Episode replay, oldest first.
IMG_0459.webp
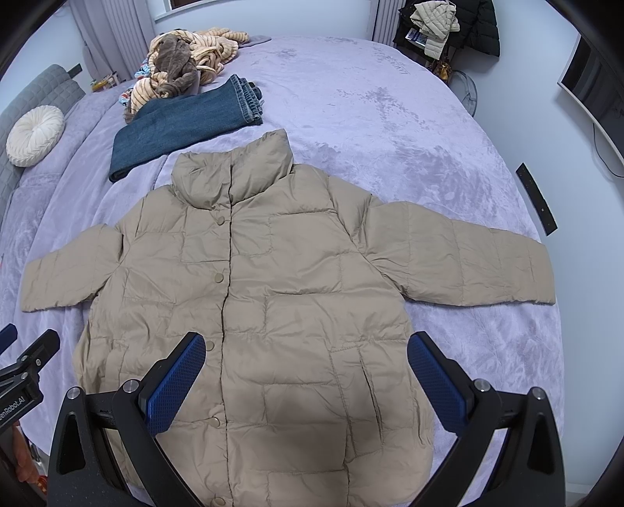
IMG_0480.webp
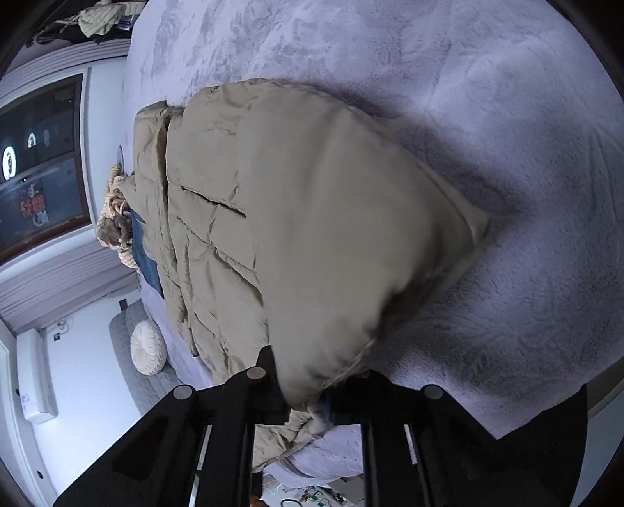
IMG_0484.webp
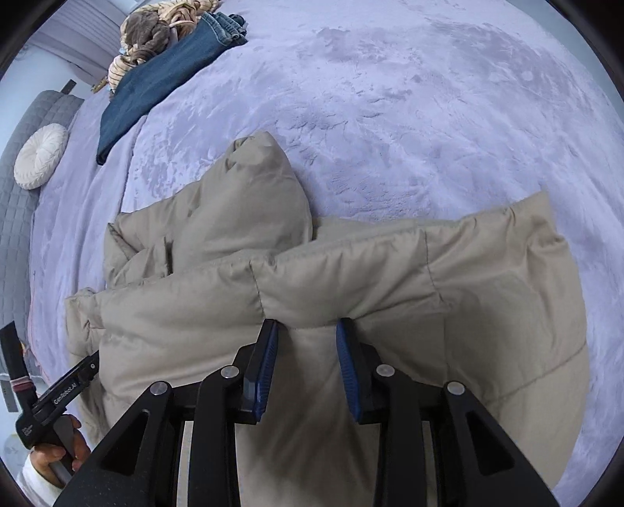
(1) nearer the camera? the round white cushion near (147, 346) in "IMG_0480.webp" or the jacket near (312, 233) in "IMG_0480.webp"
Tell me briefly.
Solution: The jacket is the nearer one.
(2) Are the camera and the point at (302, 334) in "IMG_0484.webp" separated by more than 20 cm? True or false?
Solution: false
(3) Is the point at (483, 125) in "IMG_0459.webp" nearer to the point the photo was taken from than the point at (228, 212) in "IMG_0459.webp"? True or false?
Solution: false
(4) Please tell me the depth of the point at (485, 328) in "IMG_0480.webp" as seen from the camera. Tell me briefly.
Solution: Close to 7.0 cm.
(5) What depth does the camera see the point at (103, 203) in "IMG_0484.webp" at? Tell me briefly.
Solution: Roughly 32.1 cm.
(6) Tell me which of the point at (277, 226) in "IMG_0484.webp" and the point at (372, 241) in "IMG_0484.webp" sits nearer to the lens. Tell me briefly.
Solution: The point at (372, 241) in "IMG_0484.webp" is nearer.
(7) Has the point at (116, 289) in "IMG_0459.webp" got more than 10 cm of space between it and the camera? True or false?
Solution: true
